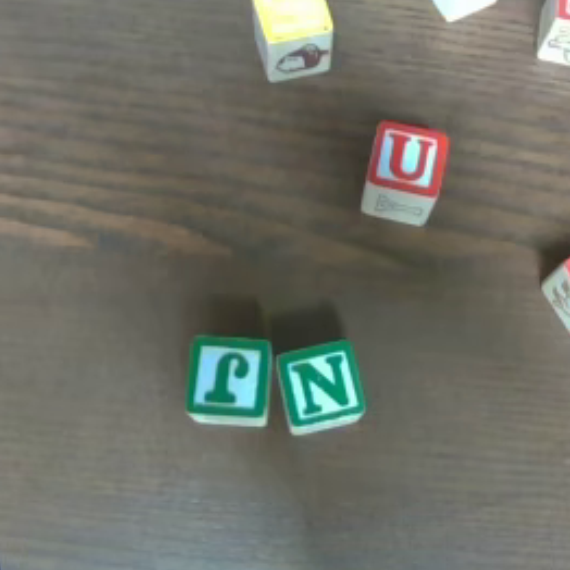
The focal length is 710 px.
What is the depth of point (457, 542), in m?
0.288
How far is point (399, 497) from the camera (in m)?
0.291
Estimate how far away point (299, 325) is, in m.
0.304
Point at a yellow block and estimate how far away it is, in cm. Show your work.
Position in the image: (290, 3)
Edge pixels: (258, 15), (324, 2)
Apparent size = sqrt((324 - 258)^2 + (15 - 2)^2) = 67 px
Actual size ≈ 2.9 cm
Depth = focal length * actual size / apparent size = 710 * 2.9 / 67 = 30.7 cm
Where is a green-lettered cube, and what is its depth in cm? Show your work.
Position in the image: (233, 360)
Edge pixels: (226, 425), (232, 338)
Apparent size = sqrt((232 - 226)^2 + (425 - 338)^2) = 87 px
Actual size ≈ 3.3 cm
Depth = focal length * actual size / apparent size = 710 * 3.3 / 87 = 26.9 cm
